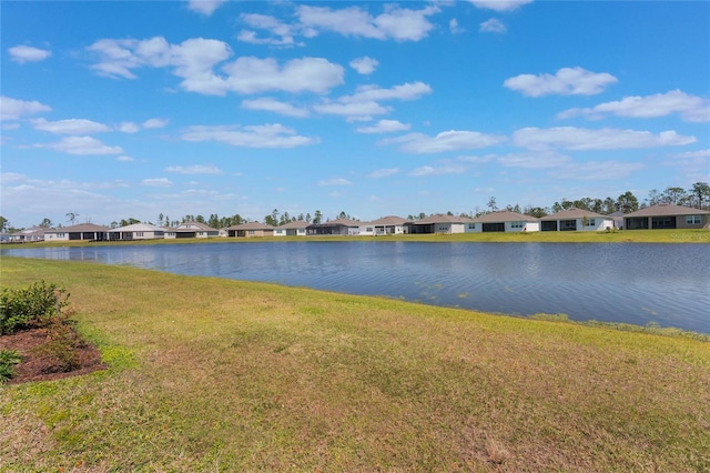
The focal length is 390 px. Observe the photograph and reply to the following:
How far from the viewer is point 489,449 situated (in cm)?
448

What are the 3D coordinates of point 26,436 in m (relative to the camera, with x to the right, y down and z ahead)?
(-4.00, 2.44, 4.73)

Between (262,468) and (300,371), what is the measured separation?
8.44 feet

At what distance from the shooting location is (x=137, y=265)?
33.1m

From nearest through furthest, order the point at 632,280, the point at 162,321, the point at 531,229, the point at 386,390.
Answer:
the point at 386,390
the point at 162,321
the point at 632,280
the point at 531,229

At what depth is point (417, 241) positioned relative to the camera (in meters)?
62.5

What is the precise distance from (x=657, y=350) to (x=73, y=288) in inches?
802

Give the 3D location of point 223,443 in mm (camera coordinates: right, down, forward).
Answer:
(-1563, 2460, 4617)

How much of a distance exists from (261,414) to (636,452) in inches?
179

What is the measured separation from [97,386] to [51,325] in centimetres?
380

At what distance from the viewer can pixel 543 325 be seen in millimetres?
10062

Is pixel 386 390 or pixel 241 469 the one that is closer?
pixel 241 469

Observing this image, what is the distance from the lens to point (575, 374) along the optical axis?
6441 mm

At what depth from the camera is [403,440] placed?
4684 mm

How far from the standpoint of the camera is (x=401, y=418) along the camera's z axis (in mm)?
5180

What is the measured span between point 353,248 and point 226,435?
46962 millimetres

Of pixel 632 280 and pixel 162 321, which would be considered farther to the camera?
pixel 632 280

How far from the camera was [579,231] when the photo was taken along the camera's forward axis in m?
65.5

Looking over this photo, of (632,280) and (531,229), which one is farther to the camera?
(531,229)

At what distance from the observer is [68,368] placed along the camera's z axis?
22.3ft

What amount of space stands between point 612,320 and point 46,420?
14.0 metres

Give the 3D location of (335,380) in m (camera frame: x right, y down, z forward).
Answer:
(-0.32, 2.36, 6.39)

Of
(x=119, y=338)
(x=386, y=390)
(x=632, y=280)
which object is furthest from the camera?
(x=632, y=280)
